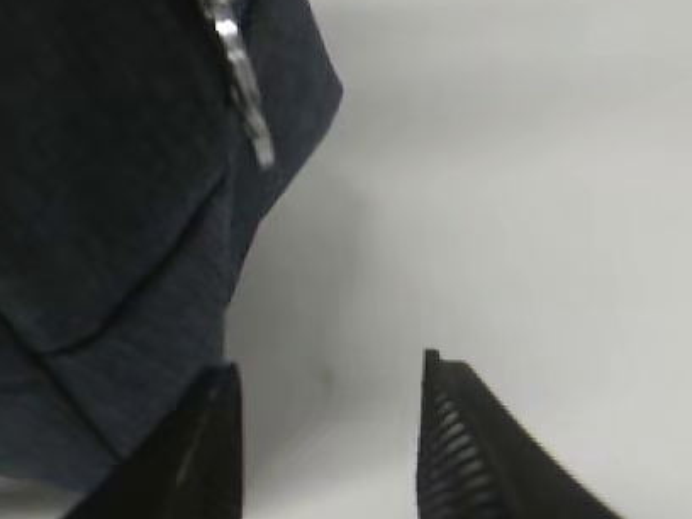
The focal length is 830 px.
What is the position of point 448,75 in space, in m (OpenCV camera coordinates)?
(0.043, -0.076, 0.344)

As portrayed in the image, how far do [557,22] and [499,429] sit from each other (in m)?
0.32

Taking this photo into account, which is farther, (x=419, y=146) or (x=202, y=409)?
(x=419, y=146)

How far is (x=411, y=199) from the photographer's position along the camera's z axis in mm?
306

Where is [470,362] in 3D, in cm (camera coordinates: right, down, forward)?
(4.1, 3.4, 27.4)

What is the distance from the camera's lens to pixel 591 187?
32.6 cm

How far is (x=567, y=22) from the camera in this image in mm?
376

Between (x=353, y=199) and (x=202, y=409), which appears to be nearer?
(x=202, y=409)

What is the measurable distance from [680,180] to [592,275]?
0.07m

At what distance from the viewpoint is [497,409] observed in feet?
0.33

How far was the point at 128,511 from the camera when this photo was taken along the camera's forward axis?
80mm

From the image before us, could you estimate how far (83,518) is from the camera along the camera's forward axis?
79 millimetres

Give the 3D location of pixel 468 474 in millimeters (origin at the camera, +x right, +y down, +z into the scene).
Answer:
(13, 23, 91)

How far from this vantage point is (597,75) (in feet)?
1.18

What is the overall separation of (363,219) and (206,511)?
0.701ft

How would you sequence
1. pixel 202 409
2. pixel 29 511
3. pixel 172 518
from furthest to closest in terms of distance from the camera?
pixel 29 511 > pixel 202 409 > pixel 172 518

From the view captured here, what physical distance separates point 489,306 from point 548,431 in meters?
0.05

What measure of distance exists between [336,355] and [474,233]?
0.241ft

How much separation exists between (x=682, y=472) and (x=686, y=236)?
96mm

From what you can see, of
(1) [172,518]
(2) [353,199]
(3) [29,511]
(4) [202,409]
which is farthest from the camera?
(2) [353,199]

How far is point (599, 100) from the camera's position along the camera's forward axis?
352mm

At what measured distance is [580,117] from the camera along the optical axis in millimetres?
345

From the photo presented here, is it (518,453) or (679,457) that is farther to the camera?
(679,457)
